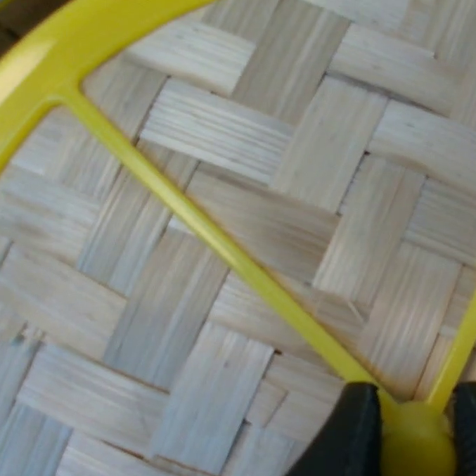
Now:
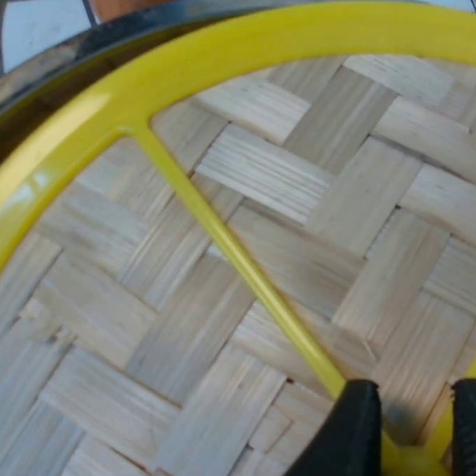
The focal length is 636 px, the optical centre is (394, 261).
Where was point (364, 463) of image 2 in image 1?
on the gripper
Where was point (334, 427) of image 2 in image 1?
on the gripper
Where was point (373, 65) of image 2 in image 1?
out of view
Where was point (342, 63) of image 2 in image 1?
out of view
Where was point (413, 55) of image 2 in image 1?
out of view
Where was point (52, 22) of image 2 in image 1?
out of view
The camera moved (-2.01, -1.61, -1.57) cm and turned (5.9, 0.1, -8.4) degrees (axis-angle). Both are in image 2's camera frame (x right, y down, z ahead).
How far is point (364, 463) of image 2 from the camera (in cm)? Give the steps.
In image 1: it moves with the camera, so can't triangulate
Depth: about 8.7 cm
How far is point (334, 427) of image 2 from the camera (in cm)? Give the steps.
In image 1: it moves with the camera, so can't triangulate
Depth: about 9.6 cm
